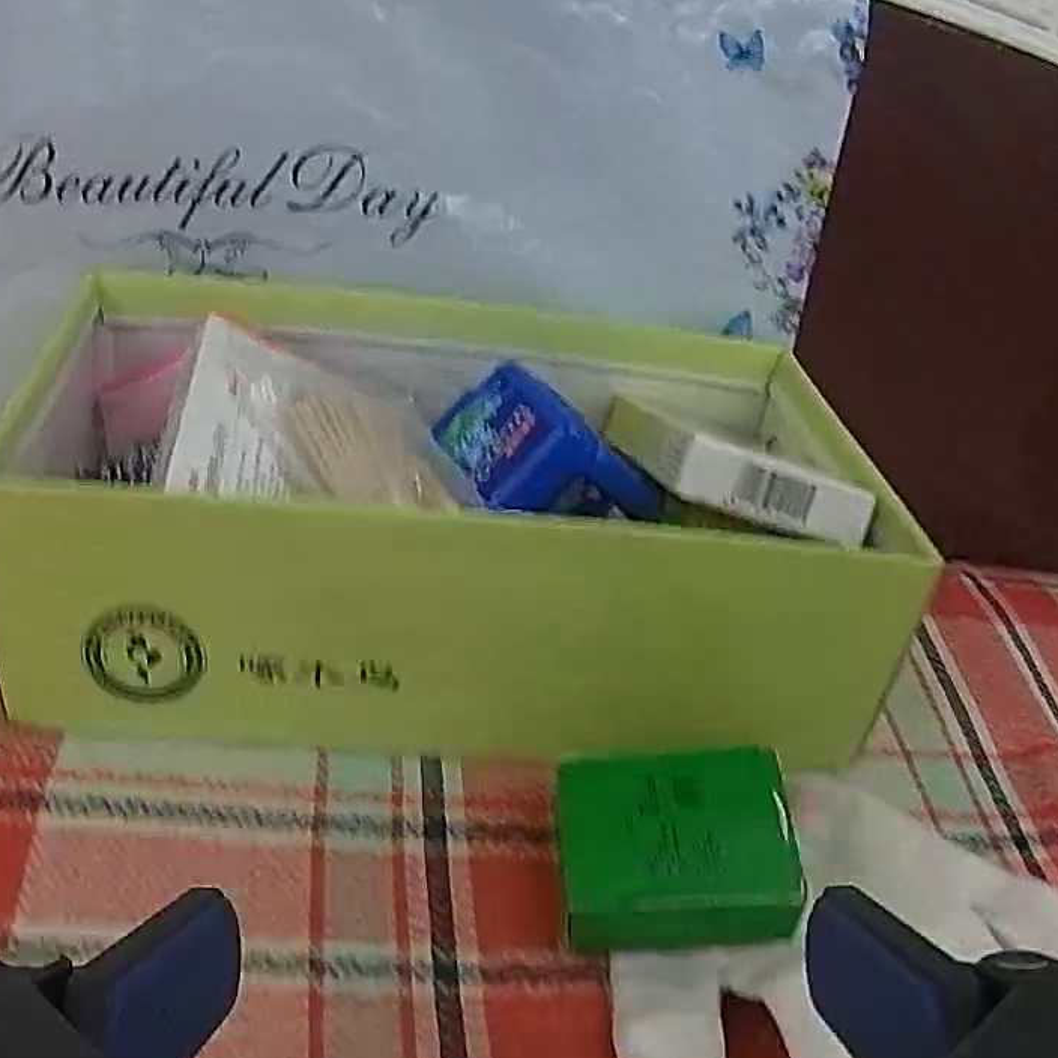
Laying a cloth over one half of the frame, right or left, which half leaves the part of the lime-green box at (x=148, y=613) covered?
left

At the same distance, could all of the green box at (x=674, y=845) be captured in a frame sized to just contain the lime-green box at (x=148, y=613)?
yes

